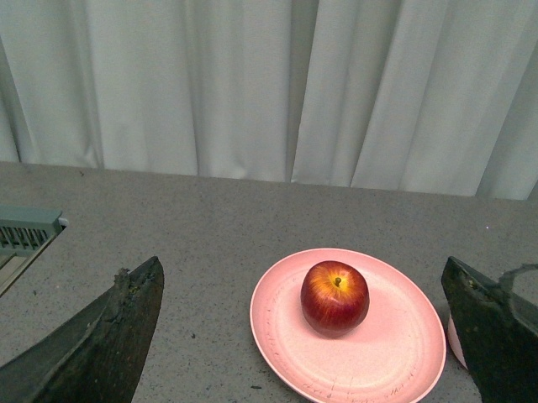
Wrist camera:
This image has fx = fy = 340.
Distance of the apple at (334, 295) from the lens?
Somewhere near 363 millimeters.
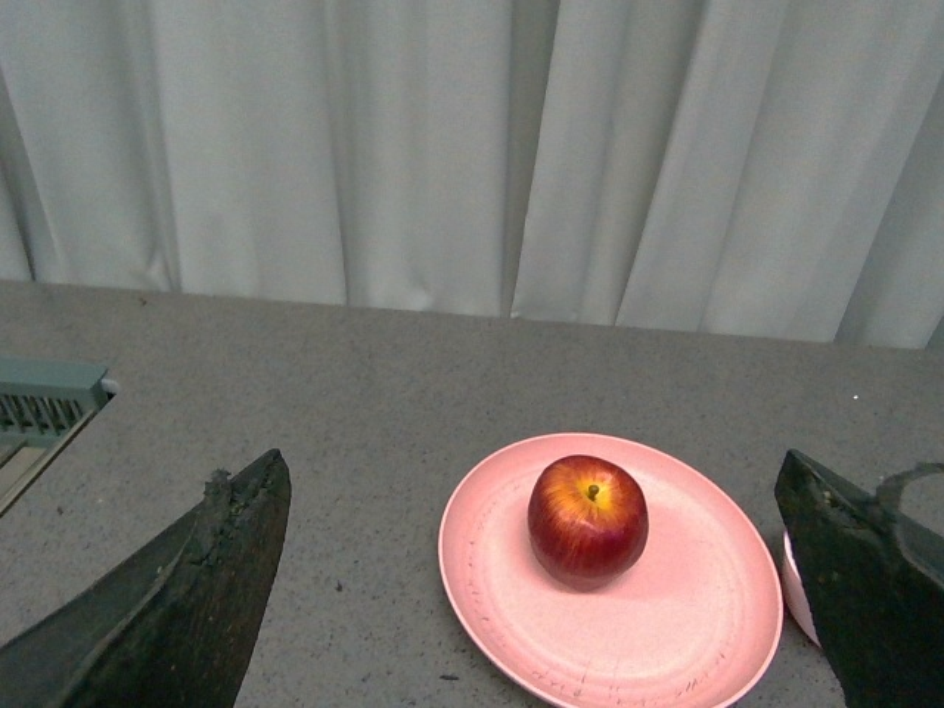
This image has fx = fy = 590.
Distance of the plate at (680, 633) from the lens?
Somewhere near 372 millimeters.
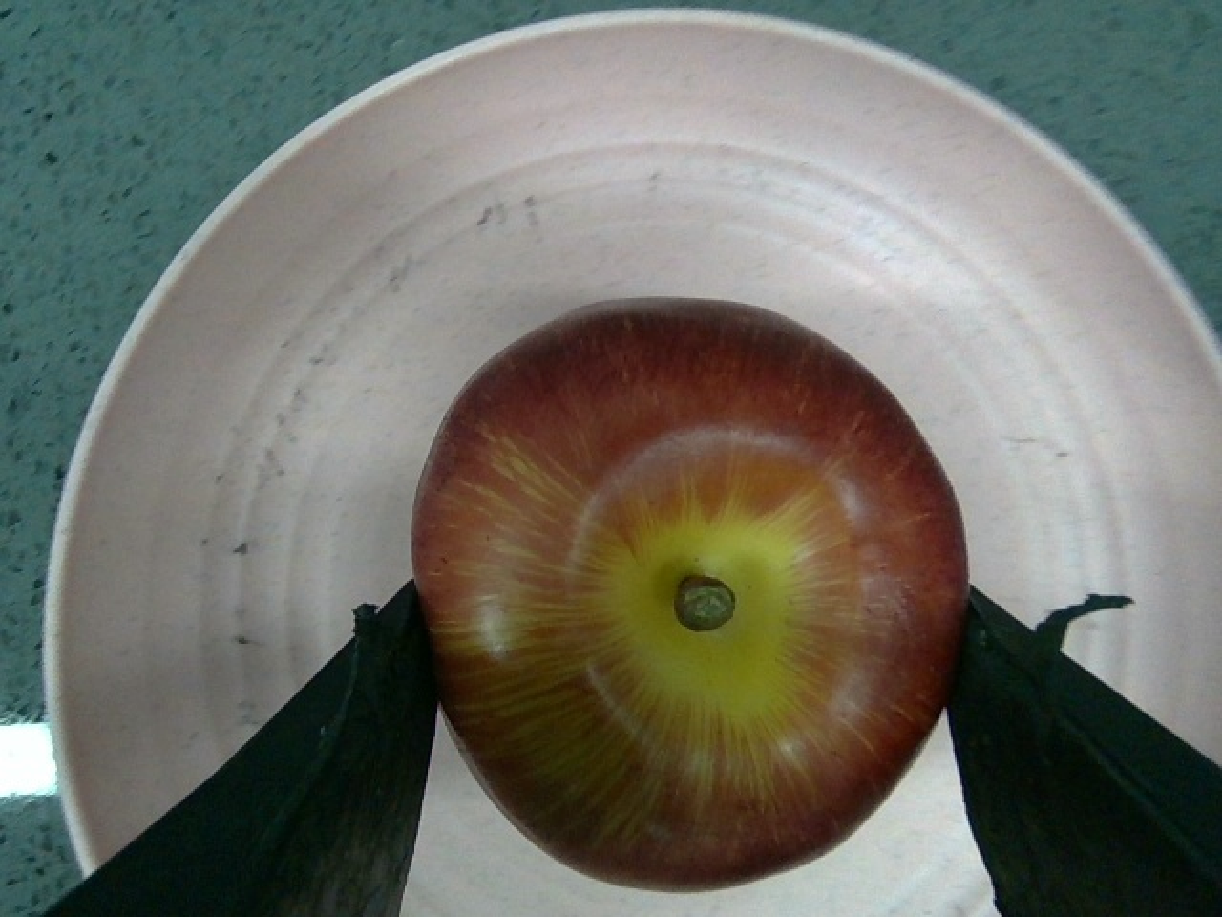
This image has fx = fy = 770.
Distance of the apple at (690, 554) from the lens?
Somewhere near 89 millimeters.
